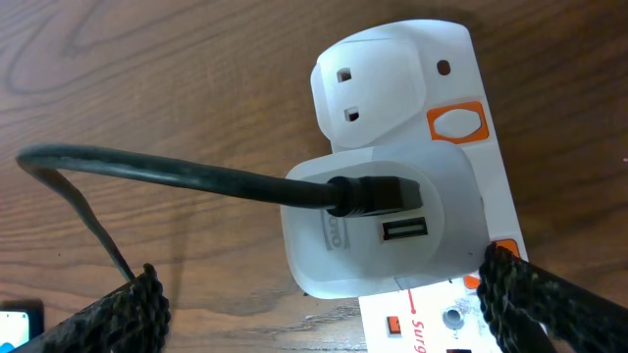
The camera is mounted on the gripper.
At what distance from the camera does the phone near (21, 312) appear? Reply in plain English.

About 10.7 inches from the camera.

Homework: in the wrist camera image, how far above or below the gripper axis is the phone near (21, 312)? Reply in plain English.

Shift 5.8 inches down to line up.

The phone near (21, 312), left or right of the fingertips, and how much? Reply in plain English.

I'd say 9.8 inches to the left.

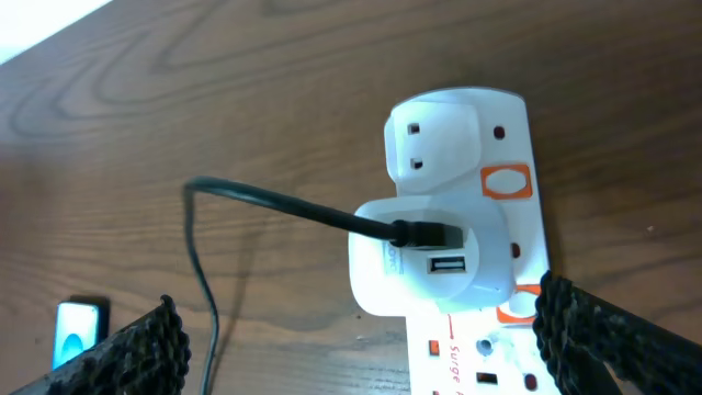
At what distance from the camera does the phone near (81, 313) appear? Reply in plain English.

About 13.0 inches from the camera.

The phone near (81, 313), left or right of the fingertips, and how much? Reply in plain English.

I'd say 9.9 inches to the left.

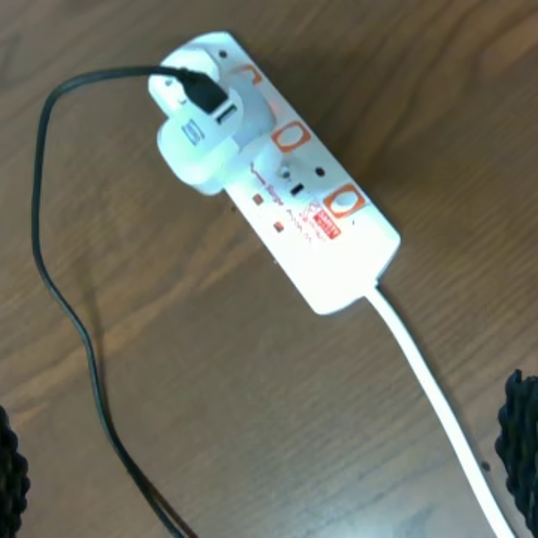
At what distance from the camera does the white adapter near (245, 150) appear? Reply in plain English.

About 11.2 inches from the camera.

